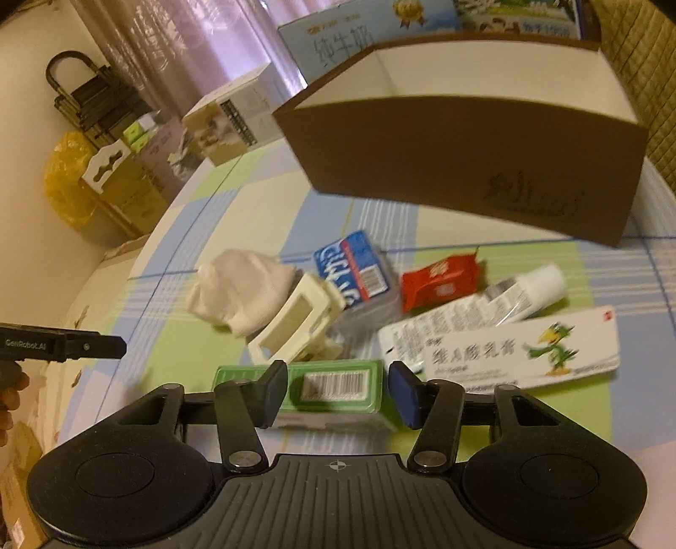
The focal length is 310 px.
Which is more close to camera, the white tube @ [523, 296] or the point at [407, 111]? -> white tube @ [523, 296]
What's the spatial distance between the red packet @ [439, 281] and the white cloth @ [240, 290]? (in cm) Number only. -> 17
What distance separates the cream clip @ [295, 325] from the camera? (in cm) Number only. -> 23
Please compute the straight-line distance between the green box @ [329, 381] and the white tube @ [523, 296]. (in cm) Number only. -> 14
